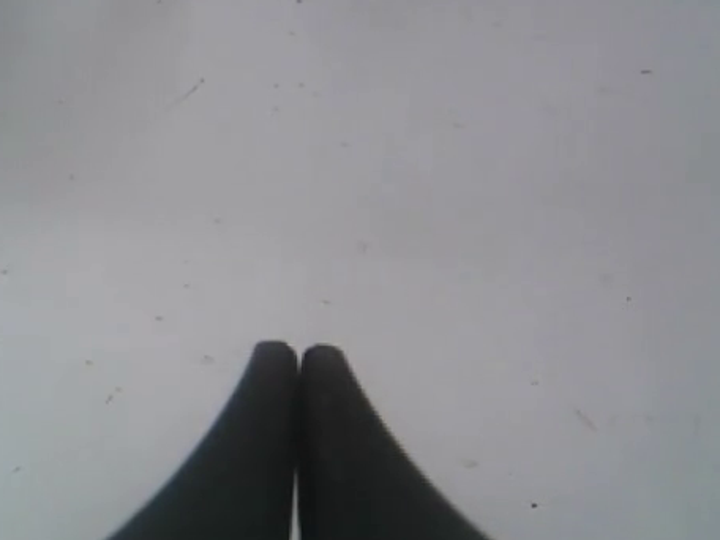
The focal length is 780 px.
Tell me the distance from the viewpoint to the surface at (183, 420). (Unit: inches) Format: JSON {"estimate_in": 10.9}
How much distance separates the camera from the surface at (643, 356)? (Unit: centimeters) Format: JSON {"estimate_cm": 27.8}
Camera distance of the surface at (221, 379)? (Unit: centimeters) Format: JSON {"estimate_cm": 27.9}
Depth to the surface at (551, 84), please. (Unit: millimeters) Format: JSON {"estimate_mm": 302}
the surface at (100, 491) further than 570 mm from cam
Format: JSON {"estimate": false}
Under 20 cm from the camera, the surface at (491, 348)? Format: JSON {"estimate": false}
